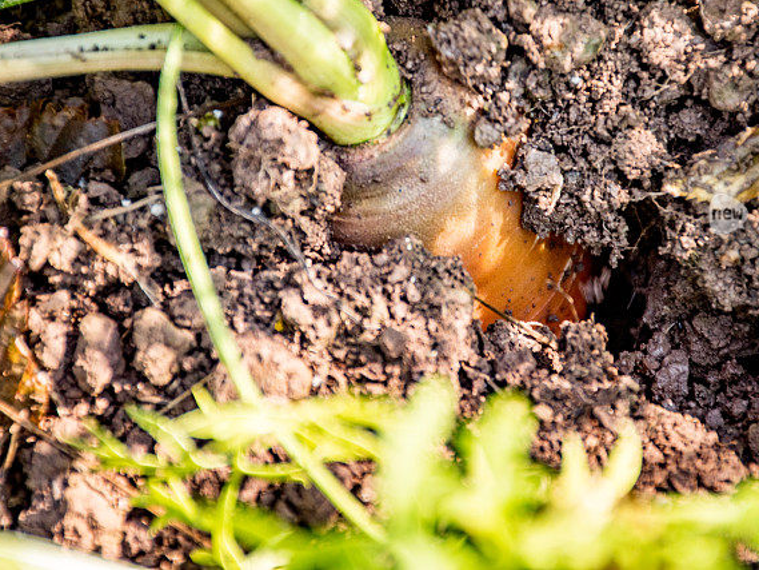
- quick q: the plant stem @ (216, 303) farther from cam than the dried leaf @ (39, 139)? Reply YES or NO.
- NO
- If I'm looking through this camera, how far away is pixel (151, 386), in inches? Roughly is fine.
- 6 inches
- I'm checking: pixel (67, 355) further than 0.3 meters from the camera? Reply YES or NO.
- NO
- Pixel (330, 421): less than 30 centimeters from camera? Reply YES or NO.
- YES
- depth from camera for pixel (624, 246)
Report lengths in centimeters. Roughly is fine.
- 18 centimeters
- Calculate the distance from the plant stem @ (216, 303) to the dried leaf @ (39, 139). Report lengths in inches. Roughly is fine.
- 2 inches
